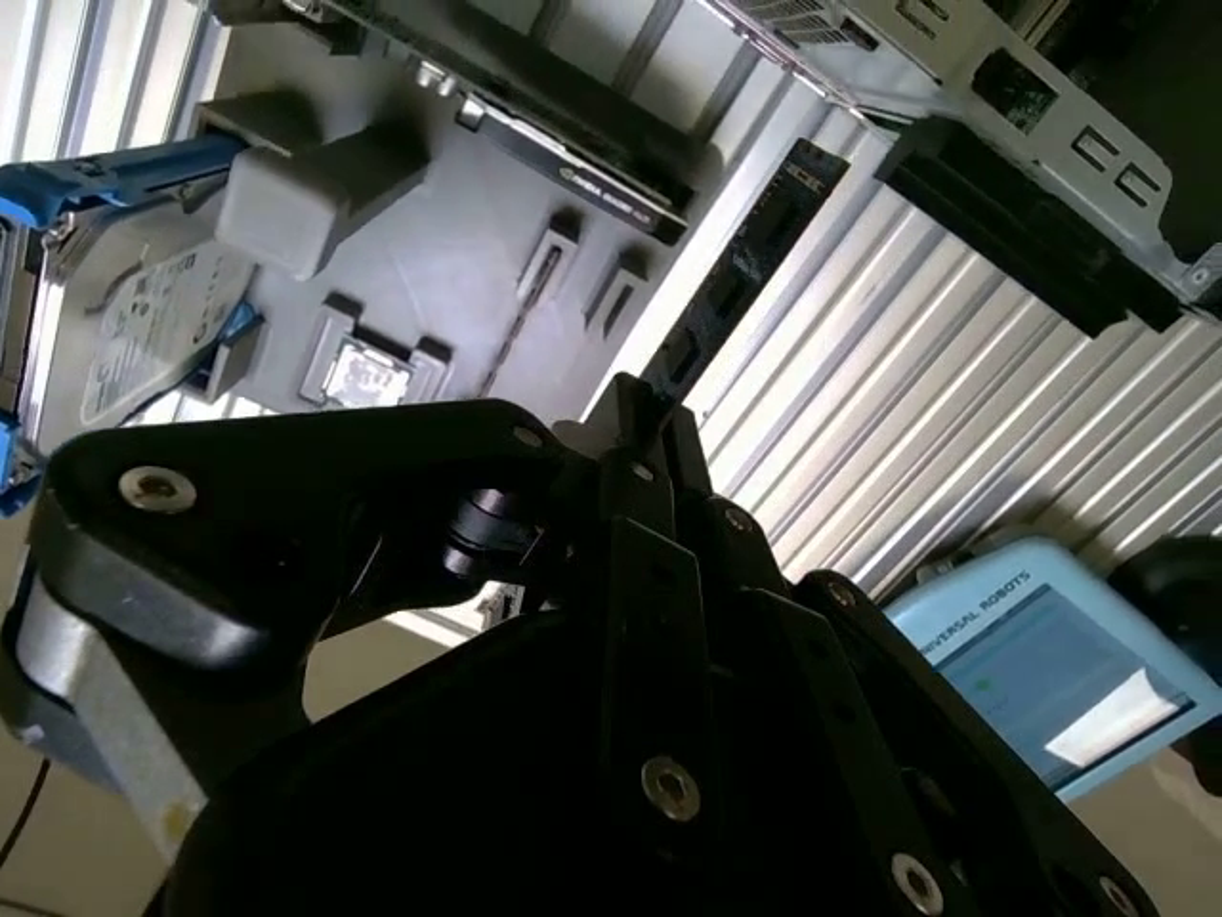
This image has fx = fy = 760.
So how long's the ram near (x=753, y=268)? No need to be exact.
5 cm
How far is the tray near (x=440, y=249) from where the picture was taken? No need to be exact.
35 cm
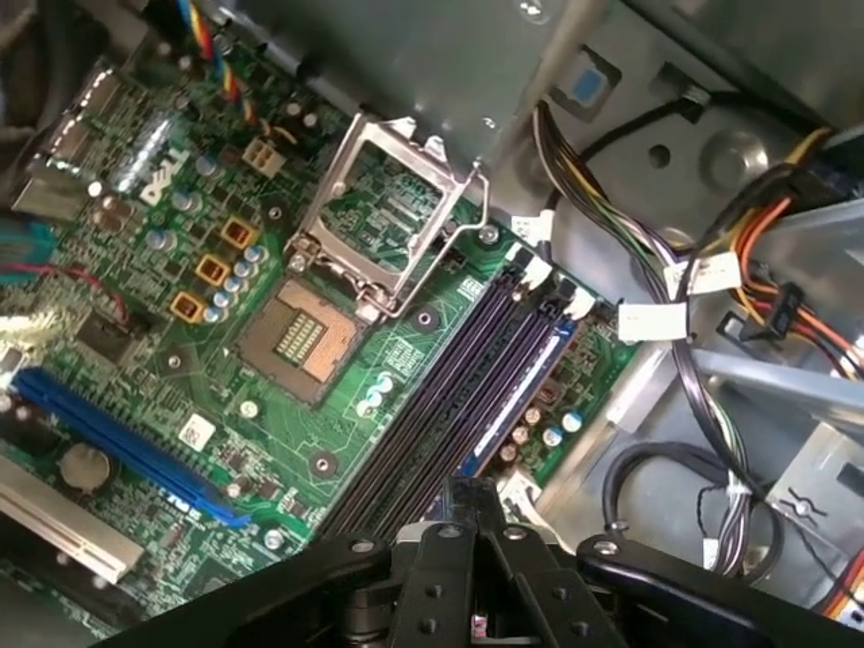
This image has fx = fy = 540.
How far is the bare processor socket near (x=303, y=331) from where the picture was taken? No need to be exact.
22 cm
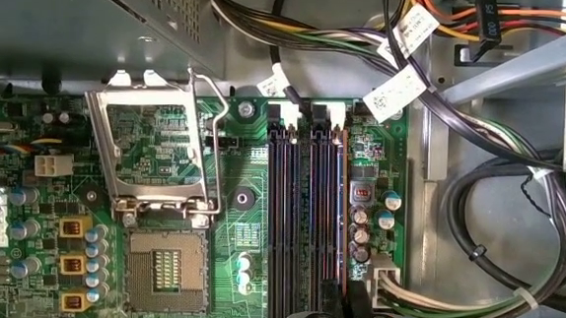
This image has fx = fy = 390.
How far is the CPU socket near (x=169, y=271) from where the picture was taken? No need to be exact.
19 cm
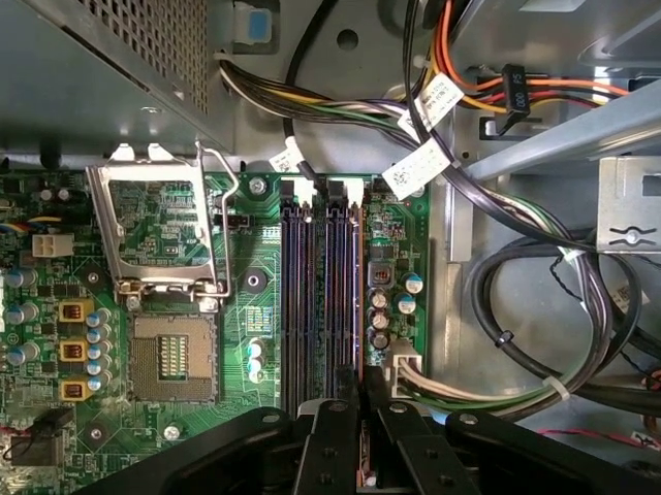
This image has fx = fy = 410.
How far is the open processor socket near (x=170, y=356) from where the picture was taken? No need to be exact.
19 cm
